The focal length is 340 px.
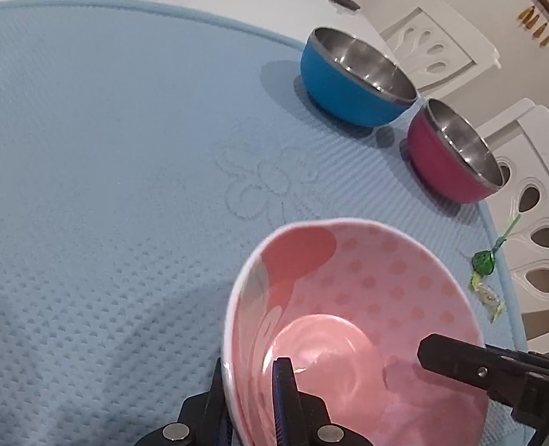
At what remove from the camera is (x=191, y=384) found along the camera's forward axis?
0.416ft

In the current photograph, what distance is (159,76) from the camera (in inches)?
9.04

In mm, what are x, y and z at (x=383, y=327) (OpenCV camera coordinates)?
(57, 52, 160)

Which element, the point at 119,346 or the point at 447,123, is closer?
the point at 119,346

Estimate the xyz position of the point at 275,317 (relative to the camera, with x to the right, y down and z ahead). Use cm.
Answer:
(0.0, 4.2, 14.5)

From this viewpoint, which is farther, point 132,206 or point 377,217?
point 377,217

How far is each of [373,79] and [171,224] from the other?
0.249 metres

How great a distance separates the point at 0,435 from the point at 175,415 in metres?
0.079

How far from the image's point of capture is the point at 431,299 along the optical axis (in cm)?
15.1

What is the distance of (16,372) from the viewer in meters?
0.097

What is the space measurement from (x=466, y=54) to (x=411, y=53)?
0.474ft

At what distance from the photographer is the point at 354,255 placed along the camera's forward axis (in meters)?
0.150

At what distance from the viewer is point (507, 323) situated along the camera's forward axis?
9.80 inches

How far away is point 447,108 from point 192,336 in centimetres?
32.1

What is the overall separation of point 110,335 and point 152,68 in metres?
0.204

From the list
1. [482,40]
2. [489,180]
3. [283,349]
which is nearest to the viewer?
[283,349]

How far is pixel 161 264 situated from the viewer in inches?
6.02

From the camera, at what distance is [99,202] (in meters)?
0.157

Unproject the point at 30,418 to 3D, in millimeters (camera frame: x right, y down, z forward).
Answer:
(-97, 73, 89)

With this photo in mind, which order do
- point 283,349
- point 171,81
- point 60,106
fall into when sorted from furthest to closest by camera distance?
point 171,81 > point 60,106 > point 283,349

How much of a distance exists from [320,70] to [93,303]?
233mm

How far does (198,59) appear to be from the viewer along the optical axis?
0.261 metres

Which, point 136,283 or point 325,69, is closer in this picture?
point 136,283
